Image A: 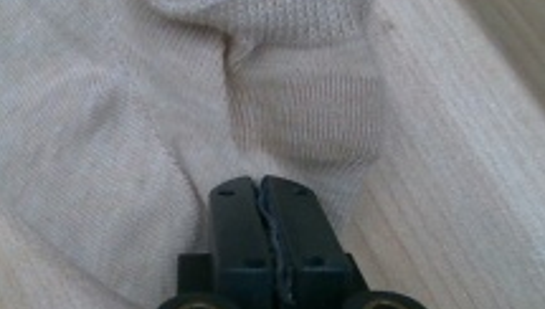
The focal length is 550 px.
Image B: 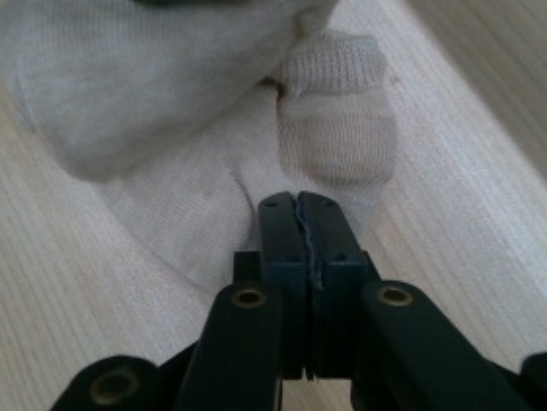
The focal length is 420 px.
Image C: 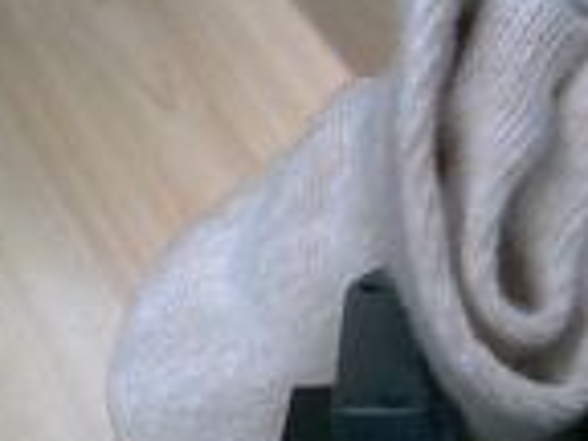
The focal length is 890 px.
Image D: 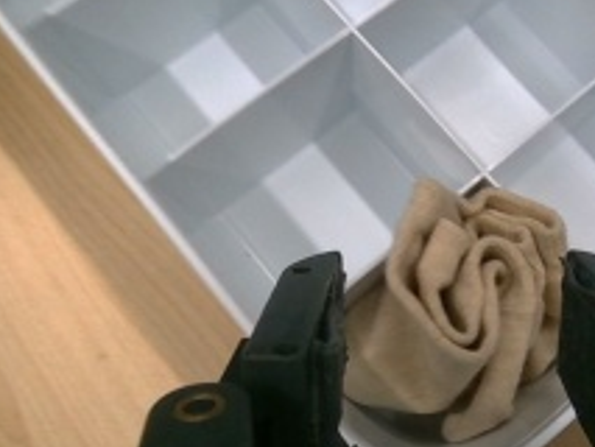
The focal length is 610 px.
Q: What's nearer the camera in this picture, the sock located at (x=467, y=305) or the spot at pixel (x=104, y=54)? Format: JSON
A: {"answer": "sock located at (x=467, y=305)"}
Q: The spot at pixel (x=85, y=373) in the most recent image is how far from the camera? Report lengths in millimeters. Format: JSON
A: {"answer_mm": 232}
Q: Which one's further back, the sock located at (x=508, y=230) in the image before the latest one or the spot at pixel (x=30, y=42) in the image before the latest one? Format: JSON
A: {"answer": "spot at pixel (x=30, y=42) in the image before the latest one"}
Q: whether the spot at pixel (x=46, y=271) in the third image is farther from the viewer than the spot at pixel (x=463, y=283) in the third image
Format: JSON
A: {"answer": true}
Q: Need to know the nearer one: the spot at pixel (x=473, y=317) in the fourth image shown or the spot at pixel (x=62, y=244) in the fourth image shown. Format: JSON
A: {"answer": "spot at pixel (x=473, y=317) in the fourth image shown"}
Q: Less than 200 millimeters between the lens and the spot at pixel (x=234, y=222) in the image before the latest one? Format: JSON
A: {"answer": true}
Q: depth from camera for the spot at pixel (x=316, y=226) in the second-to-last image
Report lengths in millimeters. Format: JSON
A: {"answer_mm": 93}
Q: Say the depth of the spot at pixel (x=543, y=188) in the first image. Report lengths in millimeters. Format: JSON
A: {"answer_mm": 118}
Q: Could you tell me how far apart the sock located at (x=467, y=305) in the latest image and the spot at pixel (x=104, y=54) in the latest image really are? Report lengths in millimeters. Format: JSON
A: {"answer_mm": 158}
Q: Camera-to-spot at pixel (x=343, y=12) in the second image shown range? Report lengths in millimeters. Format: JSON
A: {"answer_mm": 121}
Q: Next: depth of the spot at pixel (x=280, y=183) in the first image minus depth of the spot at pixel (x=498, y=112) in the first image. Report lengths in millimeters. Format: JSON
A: {"answer_mm": -31}
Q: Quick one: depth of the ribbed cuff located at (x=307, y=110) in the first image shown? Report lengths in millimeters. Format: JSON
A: {"answer_mm": 98}
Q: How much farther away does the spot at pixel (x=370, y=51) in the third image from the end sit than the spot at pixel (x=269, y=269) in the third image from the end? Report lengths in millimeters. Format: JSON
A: {"answer_mm": 29}
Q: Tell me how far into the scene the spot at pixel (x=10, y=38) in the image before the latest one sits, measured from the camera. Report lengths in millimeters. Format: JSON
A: {"answer_mm": 309}
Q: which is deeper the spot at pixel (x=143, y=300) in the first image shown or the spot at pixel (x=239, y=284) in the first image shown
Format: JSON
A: {"answer": "spot at pixel (x=143, y=300) in the first image shown"}
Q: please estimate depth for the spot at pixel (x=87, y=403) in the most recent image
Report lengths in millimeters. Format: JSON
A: {"answer_mm": 229}
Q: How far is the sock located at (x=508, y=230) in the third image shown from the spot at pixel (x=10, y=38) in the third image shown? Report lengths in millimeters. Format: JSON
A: {"answer_mm": 262}
